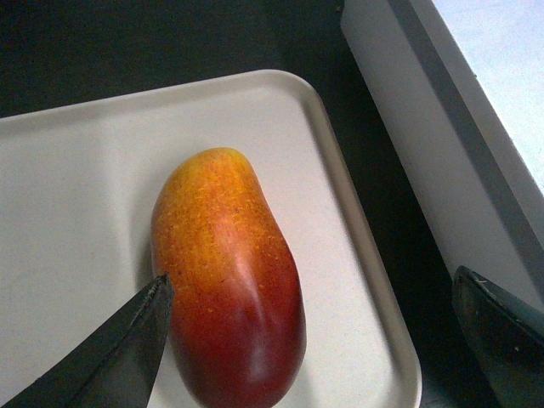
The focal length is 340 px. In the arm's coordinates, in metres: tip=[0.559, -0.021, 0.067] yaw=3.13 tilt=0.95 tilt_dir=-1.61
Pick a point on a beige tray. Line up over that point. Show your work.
Beige tray: at (69, 213)
Where the gripper would land: (300, 307)
Offset right in the image ≈ -0.127 m
Offset up in the image ≈ 0.060 m
Image right, in the arm's axes = (cos(yaw), sin(yaw)) = (cos(3.13), sin(3.13)) = (-1.000, 0.012)
Image up, in the arm's axes = (-sin(yaw), cos(yaw)) = (-0.012, -1.000)
Move = offset right × image right + offset up × image up = -0.127 × (-1.000, 0.012) + 0.060 × (-0.012, -1.000) = (0.126, -0.062) m
Target = tip + move = (0.559, -0.021) + (0.126, -0.062) = (0.685, -0.083) m
Distance to move = √(0.126² + (-0.062)²) = 0.140 m
Lined up to begin with (within 0.02 m)? 0.140 ≥ 0.02, so no
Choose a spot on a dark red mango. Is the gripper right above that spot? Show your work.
Dark red mango: at (225, 273)
Where the gripper would land: (300, 307)
Offset right in the image ≈ -0.028 m
Offset up in the image ≈ 0.011 m
Image right, in the arm's axes = (cos(yaw), sin(yaw)) = (cos(3.13), sin(3.13)) = (-1.000, 0.012)
Image up, in the arm's axes = (-sin(yaw), cos(yaw)) = (-0.012, -1.000)
Move = offset right × image right + offset up × image up = -0.028 × (-1.000, 0.012) + 0.011 × (-0.012, -1.000) = (0.028, -0.011) m
Target = tip + move = (0.559, -0.021) + (0.028, -0.011) = (0.587, -0.032) m
Distance to move = √(0.028² + (-0.011)²) = 0.030 m
Lined up (within 0.02 m)? 0.030 ≥ 0.02, so no
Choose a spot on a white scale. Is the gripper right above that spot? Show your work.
White scale: at (442, 145)
Where the gripper would land: (300, 307)
Offset right in the image ≈ 0.067 m
Offset up in the image ≈ 0.068 m
Image right, in the arm's axes = (cos(yaw), sin(yaw)) = (cos(3.13), sin(3.13)) = (-1.000, 0.012)
Image up, in the arm's axes = (-sin(yaw), cos(yaw)) = (-0.012, -1.000)
Move = offset right × image right + offset up × image up = 0.067 × (-1.000, 0.012) + 0.068 × (-0.012, -1.000) = (-0.068, -0.067) m
Target = tip + move = (0.559, -0.021) + (-0.068, -0.067) = (0.491, -0.088) m
Distance to move = √((-0.068)² + (-0.067)²) = 0.095 m
Lined up (within 0.02 m)? 0.095 ≥ 0.02, so no
